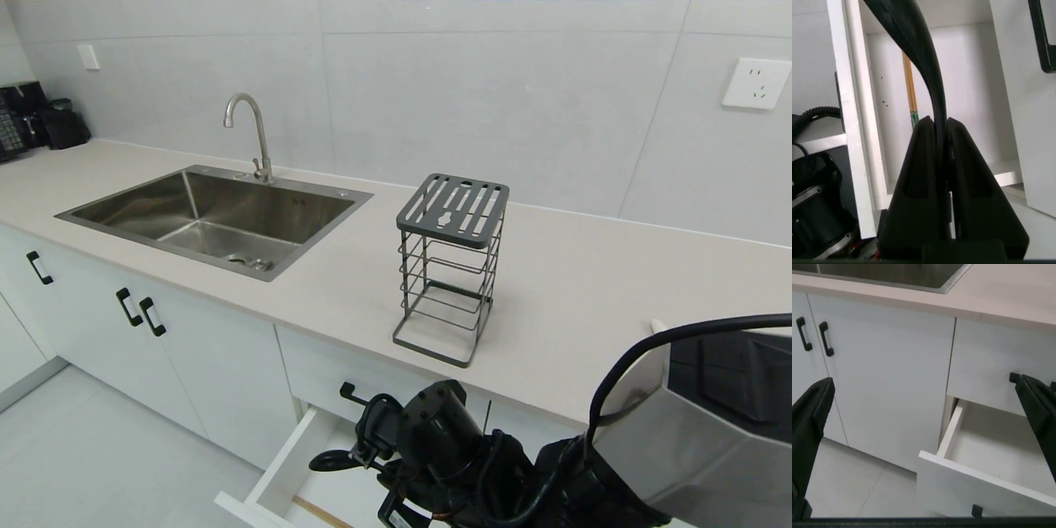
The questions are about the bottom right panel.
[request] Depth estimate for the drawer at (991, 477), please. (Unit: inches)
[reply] about 17.8 in
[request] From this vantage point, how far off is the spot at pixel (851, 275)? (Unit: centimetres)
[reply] about 90.5 cm
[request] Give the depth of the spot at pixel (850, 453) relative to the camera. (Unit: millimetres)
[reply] about 1006 mm
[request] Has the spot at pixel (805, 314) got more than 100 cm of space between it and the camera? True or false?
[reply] false
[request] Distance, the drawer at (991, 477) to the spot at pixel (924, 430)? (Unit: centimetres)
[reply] about 30.1 cm
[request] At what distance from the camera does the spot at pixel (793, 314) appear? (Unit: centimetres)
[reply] about 61.3 cm
